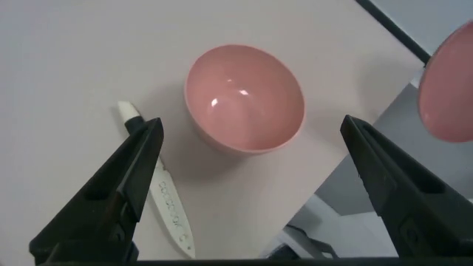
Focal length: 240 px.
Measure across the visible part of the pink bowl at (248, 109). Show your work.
Real span ≈ 15.4 cm
Edge pixels: (218, 47), (269, 150)
Span in the image = sqrt((269 - 218)^2 + (150 - 47)^2) = 115 px
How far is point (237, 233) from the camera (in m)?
0.29
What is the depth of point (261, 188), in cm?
32.8
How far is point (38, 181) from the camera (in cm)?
26.2
